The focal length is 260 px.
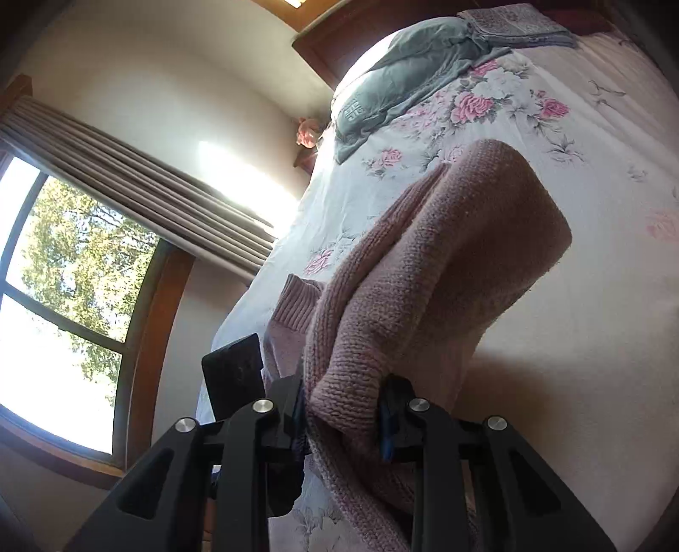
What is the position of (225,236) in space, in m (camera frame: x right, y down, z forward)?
(-0.568, -0.258, 1.191)

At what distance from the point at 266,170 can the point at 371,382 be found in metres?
1.746

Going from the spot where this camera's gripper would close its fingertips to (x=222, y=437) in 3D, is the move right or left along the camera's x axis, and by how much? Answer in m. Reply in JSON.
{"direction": "left", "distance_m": 0.037}

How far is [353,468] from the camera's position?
0.265 ft

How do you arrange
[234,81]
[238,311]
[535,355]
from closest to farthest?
[535,355], [238,311], [234,81]

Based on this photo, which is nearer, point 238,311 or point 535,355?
point 535,355

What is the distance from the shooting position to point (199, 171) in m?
1.174

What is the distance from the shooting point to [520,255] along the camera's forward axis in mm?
97

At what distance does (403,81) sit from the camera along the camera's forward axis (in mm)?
713

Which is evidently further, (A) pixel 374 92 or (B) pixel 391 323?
(A) pixel 374 92

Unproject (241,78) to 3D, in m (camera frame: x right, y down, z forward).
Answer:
(-0.710, -1.522, 1.325)

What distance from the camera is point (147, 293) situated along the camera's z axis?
3.469ft

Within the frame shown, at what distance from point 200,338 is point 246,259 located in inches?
19.26

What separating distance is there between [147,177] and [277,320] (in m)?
1.104

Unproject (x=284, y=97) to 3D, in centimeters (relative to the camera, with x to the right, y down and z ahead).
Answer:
(-40.7, -139.4, 149.9)

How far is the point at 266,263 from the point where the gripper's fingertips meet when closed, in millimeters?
799

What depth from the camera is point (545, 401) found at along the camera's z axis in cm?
15.4

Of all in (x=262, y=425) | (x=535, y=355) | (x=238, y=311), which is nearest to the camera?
(x=262, y=425)

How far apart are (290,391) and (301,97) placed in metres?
1.984

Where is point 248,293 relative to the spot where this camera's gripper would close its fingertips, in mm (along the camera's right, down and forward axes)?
(-299, -20, 682)

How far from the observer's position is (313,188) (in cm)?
97.2

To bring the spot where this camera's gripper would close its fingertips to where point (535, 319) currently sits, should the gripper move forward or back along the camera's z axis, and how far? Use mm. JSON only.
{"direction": "forward", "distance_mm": 83}

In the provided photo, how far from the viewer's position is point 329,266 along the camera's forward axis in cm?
59.1

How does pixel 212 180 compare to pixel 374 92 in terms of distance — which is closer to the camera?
pixel 374 92

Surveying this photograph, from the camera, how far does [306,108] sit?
5.150ft

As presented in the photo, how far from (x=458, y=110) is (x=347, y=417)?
32.21 inches

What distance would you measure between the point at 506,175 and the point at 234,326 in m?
0.738
